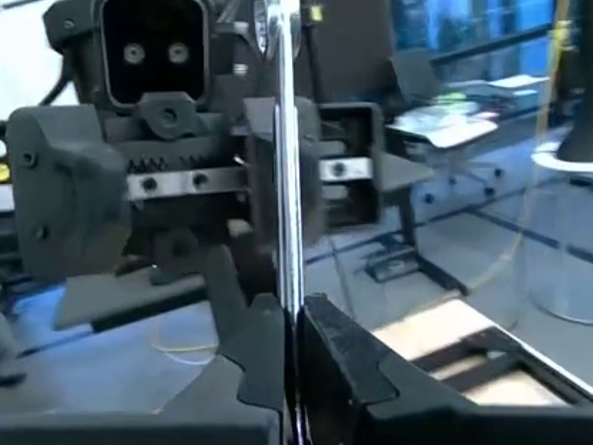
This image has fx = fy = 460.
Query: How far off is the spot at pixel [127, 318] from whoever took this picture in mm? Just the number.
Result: 847
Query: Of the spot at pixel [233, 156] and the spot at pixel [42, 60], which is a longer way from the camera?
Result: spot at pixel [42, 60]
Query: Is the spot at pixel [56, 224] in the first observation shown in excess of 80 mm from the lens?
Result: yes
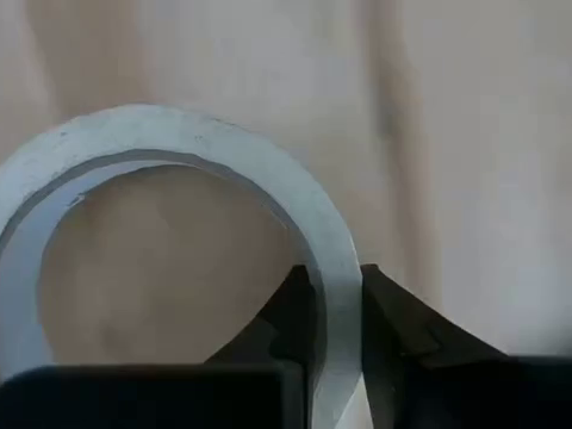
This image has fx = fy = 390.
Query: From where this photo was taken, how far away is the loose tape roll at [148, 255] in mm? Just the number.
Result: 116
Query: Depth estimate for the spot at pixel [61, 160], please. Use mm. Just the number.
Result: 93
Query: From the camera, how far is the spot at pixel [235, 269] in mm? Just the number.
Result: 116
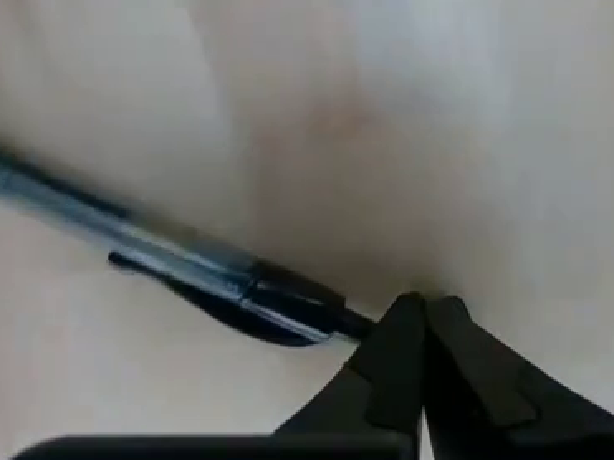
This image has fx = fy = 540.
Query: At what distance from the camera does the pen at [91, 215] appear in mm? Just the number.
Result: 105
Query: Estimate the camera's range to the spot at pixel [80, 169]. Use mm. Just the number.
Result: 106
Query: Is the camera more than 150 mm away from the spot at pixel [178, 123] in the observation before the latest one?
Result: no
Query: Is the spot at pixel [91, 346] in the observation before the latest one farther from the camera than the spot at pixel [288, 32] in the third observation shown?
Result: yes
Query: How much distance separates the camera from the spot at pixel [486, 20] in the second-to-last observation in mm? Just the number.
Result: 108
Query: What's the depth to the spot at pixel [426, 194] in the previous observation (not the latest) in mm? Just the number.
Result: 113
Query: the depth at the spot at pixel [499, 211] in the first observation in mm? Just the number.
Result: 2950
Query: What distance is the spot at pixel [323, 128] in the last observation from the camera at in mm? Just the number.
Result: 99
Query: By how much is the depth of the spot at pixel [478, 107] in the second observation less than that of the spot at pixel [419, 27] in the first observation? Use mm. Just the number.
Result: 2915
